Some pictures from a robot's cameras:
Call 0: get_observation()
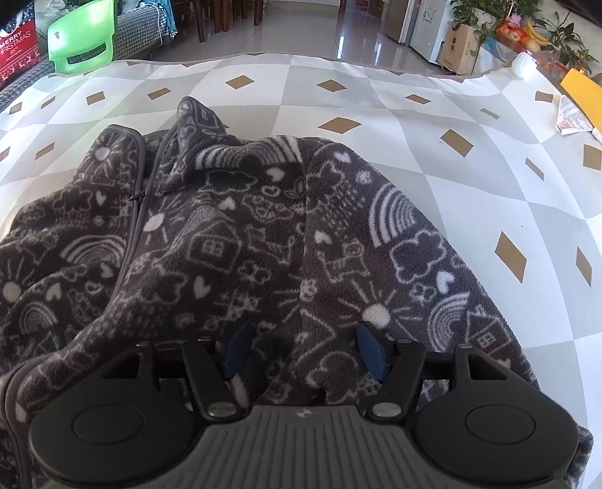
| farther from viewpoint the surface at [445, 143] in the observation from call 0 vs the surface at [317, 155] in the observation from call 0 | surface at [445, 143] in the observation from call 0 |
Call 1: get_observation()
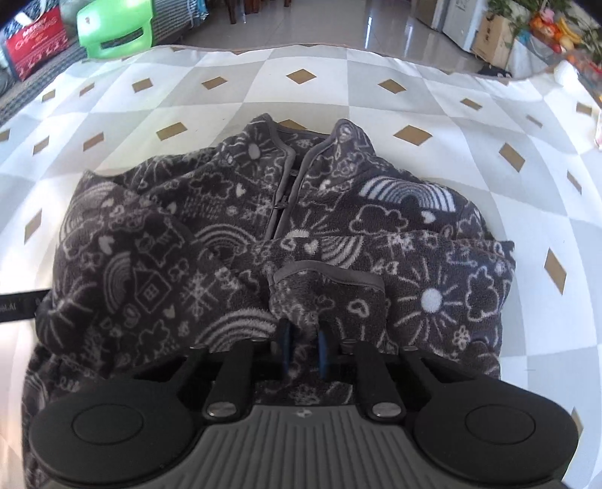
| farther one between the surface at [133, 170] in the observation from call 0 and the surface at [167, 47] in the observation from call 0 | surface at [167, 47] in the observation from call 0 |
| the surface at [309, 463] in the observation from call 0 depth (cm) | 4.2 |
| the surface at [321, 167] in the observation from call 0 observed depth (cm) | 18.0 |
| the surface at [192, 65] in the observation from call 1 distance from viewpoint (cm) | 49.5 |
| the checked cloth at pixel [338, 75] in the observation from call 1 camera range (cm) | 43.7 |
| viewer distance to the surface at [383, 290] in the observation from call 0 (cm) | 16.0 |
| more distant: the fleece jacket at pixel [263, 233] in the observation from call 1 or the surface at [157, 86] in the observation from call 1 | surface at [157, 86] in the observation from call 1 |
